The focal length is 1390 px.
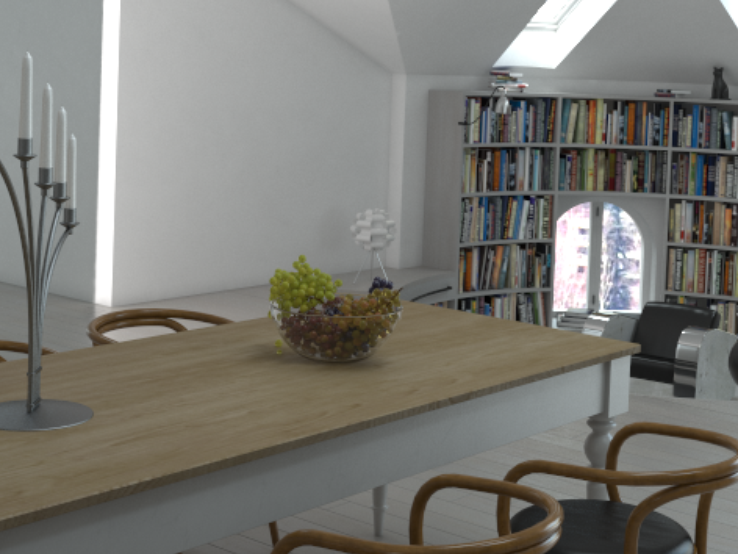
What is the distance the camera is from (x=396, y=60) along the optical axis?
1008 cm

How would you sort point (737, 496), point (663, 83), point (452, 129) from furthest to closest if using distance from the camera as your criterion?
point (663, 83) → point (452, 129) → point (737, 496)

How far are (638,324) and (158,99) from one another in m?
3.53

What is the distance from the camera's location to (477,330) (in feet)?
14.1

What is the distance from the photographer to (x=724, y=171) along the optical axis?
10.9 metres

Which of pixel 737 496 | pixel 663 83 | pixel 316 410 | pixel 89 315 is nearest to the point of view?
pixel 316 410

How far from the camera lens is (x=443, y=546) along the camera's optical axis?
268 cm

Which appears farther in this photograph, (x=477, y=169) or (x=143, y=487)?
(x=477, y=169)

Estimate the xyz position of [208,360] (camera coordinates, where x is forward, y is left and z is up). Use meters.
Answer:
(3.79, 0.43, -0.22)

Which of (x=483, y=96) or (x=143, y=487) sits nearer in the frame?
(x=143, y=487)

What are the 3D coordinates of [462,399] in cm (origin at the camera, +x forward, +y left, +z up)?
(353, -23, -30)

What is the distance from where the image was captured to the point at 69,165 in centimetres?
340

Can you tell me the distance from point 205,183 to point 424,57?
6.72 feet

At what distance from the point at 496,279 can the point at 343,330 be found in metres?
7.35

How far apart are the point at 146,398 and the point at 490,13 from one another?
6.94 m

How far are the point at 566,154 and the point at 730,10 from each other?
177 centimetres

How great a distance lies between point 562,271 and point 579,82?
16.6m

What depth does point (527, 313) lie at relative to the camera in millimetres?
11089

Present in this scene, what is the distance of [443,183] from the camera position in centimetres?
1055

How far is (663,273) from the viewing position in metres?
11.1

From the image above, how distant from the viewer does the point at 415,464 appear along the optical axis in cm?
348

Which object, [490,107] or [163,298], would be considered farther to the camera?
[490,107]

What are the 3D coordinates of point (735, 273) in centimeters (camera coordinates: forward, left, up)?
(1095, -290, 3)
